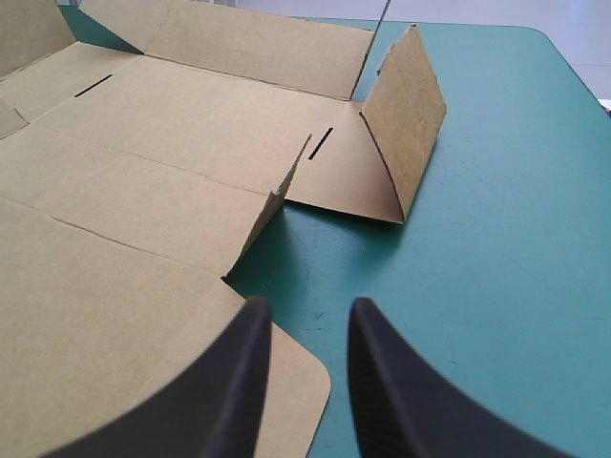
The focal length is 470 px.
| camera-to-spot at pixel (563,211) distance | 0.41 m |
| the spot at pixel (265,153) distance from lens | 0.46 m |
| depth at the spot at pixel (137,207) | 0.39 m |
